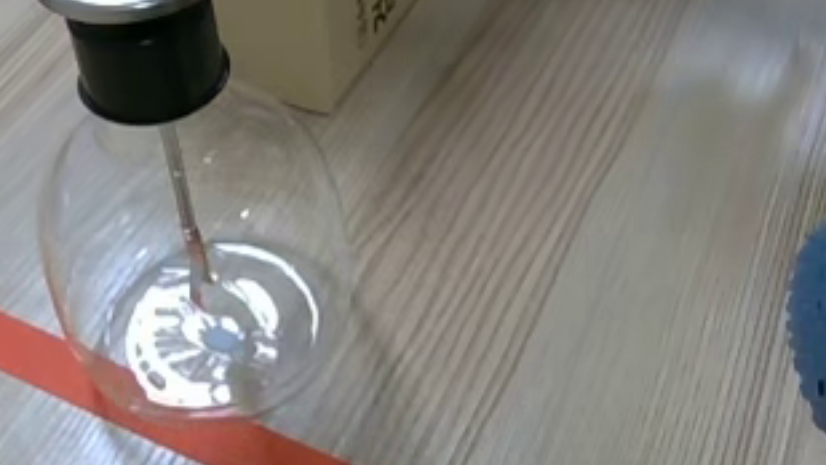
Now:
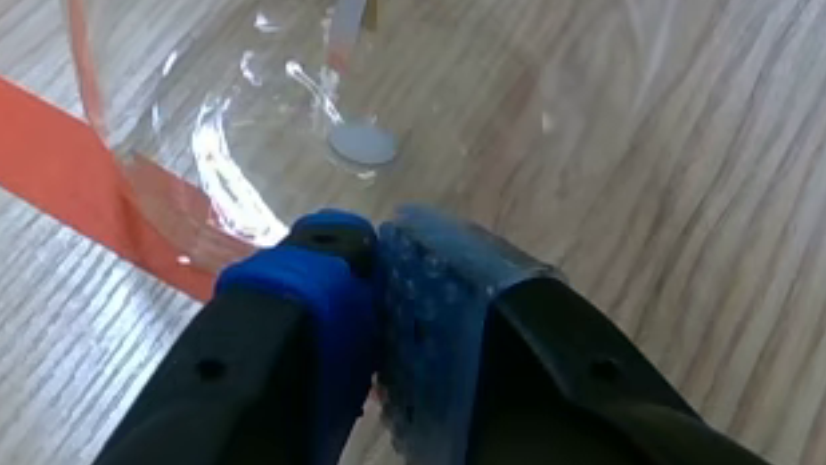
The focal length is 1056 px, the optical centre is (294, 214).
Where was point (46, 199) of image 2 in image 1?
[52, 387]
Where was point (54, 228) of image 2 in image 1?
[58, 403]
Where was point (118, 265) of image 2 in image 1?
[93, 419]
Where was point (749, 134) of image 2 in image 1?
[431, 310]
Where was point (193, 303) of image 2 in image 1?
[133, 435]
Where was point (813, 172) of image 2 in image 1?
[464, 328]
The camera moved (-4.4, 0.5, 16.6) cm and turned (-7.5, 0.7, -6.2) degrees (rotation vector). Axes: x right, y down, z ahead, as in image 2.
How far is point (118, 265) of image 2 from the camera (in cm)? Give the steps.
Match in image 1: (93, 419)
Lens distortion: small
With the camera's turn undone = (93, 419) rotated by (7.5, -0.7, 6.2) degrees = (69, 256)
Shift in x = 69 - 118 = -49 px
Pixels from centre = 69 - 294 = -225 px
Depth = (focal length · move right - pixels from centre · move ahead) / shift = (1056 · (-4.4) - (-225) · 16.6) / (-49) = (-4646.4 - (-3735)) / (-49) = -911.4 / (-49) = 18.6 cm
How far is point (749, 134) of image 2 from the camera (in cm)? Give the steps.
Match in image 1: (431, 310)
Lens distortion: small
With the camera's turn undone = (431, 310) rotated by (7.5, -0.7, 6.2) degrees = (414, 185)
Shift in x = 414 - 749 = -335 px
Pixels from centre = 414 - 294 = 120 px
Depth = (focal length · move right - pixels from centre · move ahead) / shift = (1056 · (-4.4) - 120 · 16.6) / (-335) = (-4646.4 - 1992) / (-335) = -6638.4 / (-335) = 19.8 cm
